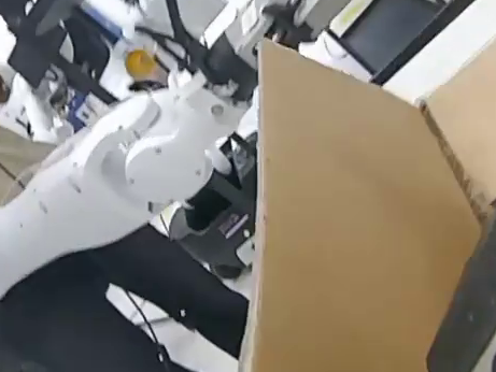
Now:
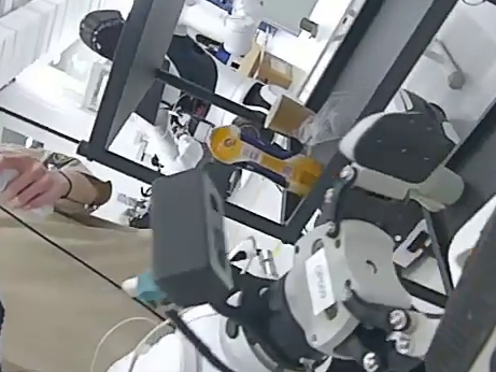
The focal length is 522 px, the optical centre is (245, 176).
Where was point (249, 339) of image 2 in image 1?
[200, 67]
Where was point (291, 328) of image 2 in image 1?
[233, 57]
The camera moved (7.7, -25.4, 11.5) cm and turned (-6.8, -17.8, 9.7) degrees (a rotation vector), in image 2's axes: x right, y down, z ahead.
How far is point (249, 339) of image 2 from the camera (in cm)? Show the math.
Match in image 1: (200, 67)
Lens distortion: small
Corrected for the turn = (200, 67) rotated by (6.8, 17.8, -9.7) degrees = (340, -7)
Shift in y = -7 - 339 = -346 px
Pixels from centre = -7 - 176 = -183 px
Depth = (focal length × move down - pixels from centre × move ahead) / shift = (522 × (-25.4) - (-183) × 11.5) / (-346) = (-13258.8 - (-2104.5)) / (-346) = -11154.3 / (-346) = 32.2 cm
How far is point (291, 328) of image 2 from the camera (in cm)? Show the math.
Match in image 1: (233, 57)
Lens distortion: small
Corrected for the turn = (233, 57) rotated by (6.8, 17.8, -9.7) degrees = (374, -27)
Shift in y = -27 - 328 = -355 px
Pixels from centre = -27 - 176 = -203 px
Depth = (focal length × move down - pixels from centre × move ahead) / shift = (522 × (-25.4) - (-203) × 11.5) / (-355) = (-13258.8 - (-2334.5)) / (-355) = -10924.3 / (-355) = 30.8 cm
